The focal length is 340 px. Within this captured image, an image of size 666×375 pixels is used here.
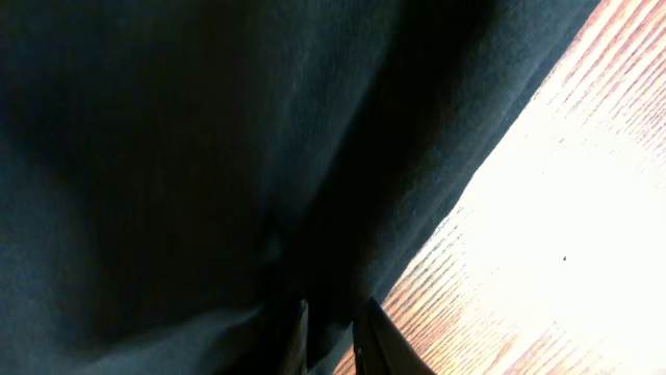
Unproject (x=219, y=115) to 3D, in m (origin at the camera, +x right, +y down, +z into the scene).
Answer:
(-0.029, -0.018, 0.084)

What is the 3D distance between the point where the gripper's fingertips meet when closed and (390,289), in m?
0.04

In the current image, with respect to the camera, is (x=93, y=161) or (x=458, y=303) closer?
(x=93, y=161)

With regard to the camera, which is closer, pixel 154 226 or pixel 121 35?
pixel 121 35

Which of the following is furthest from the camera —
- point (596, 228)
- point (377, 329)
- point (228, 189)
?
point (596, 228)

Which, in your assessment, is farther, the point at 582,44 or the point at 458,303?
the point at 458,303

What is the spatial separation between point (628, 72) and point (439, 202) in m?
0.06

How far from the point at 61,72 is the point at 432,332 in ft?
0.48

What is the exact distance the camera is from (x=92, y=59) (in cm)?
7.4

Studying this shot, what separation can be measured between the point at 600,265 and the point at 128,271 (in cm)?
17.2

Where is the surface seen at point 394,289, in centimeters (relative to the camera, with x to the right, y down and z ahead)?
(2.2, 3.7, 12.4)

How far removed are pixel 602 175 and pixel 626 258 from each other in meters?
0.05

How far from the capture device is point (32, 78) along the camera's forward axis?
73 millimetres

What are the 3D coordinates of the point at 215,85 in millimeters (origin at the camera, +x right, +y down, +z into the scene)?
(-28, -25, 81)

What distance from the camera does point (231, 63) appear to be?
79 millimetres

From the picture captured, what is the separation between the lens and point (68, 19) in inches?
2.72

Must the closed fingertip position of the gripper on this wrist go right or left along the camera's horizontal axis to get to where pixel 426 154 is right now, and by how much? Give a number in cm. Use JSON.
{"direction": "right", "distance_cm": 2.6}

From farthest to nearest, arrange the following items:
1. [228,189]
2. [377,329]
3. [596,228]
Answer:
[596,228], [228,189], [377,329]

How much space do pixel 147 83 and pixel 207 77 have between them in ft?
0.04

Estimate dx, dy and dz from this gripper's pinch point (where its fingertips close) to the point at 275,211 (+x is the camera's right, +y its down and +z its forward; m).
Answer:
(-0.017, -0.027, 0.005)

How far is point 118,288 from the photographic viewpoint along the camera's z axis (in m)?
0.10

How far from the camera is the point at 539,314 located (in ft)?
0.47

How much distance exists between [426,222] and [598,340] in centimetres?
12.4

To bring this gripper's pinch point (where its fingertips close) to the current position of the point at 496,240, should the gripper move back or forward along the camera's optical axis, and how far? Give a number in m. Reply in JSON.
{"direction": "forward", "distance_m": 0.024}

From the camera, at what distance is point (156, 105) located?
8.1 cm

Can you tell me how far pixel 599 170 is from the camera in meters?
0.11

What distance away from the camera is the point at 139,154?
0.09 metres
